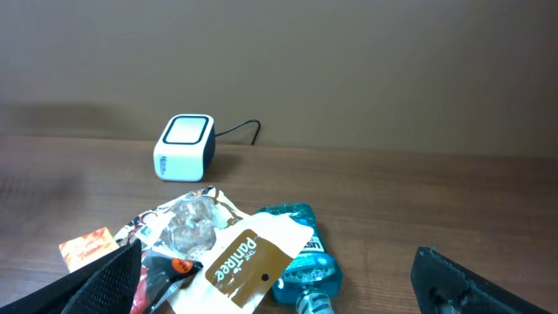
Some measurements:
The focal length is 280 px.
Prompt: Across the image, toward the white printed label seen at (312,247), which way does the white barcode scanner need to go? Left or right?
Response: right

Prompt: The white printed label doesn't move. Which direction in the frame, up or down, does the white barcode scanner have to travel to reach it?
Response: down

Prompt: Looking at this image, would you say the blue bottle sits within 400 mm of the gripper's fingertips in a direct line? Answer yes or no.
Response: yes

